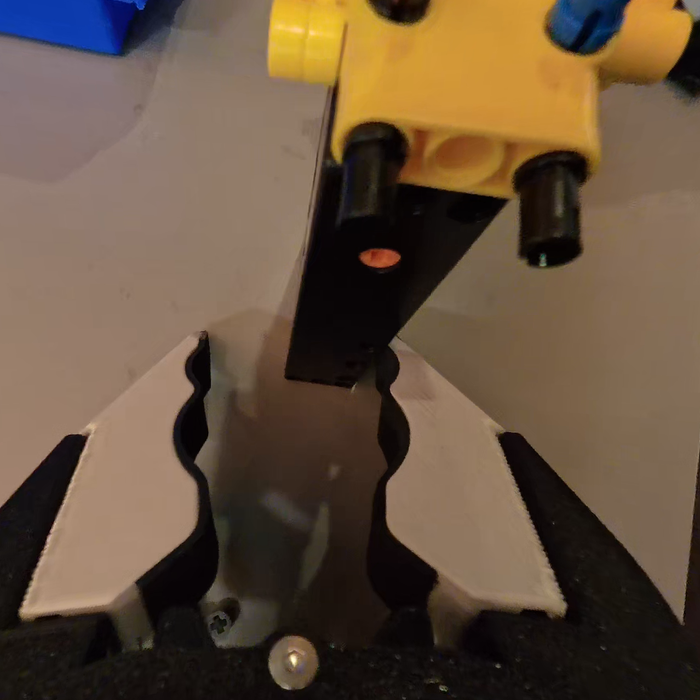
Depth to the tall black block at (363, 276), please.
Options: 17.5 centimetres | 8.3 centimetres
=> 8.3 centimetres
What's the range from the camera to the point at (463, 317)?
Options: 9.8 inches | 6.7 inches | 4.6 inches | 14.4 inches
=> 6.7 inches
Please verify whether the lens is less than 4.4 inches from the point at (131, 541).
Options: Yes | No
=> Yes
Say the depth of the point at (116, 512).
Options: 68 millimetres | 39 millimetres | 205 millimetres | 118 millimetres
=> 68 millimetres
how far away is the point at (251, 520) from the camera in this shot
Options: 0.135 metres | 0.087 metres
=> 0.135 metres
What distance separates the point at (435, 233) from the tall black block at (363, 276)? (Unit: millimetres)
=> 17 millimetres
